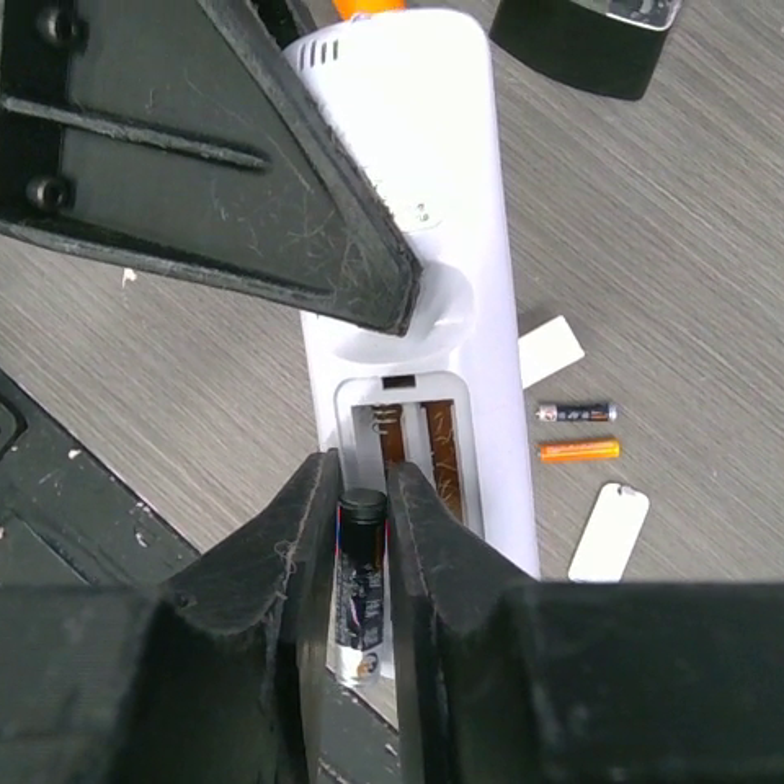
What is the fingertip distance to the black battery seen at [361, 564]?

0.020m

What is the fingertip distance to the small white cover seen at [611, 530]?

0.286m

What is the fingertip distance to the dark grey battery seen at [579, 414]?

0.266m

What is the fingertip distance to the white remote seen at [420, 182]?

0.060m

